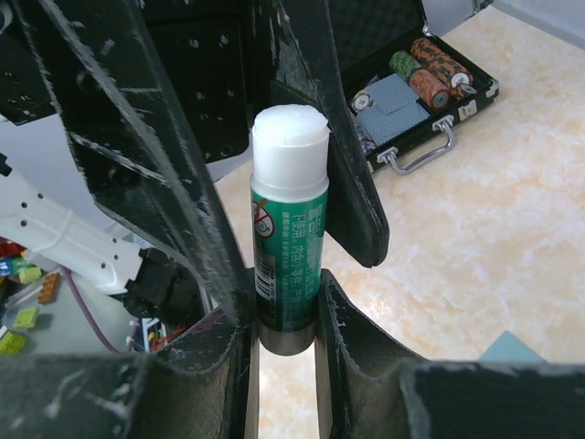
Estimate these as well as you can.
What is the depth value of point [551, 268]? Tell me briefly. That's 0.449 m.
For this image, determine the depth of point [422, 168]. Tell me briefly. It's roughly 0.605 m from the lens.
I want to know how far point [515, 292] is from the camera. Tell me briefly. The camera is 0.453 m from point [515, 292].
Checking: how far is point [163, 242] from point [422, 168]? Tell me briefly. I'd say 0.555 m.
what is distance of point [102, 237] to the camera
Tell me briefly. It's 0.502 m away.
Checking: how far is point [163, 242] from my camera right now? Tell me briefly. I'd say 0.111 m.
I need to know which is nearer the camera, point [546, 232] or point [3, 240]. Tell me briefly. Looks like point [546, 232].
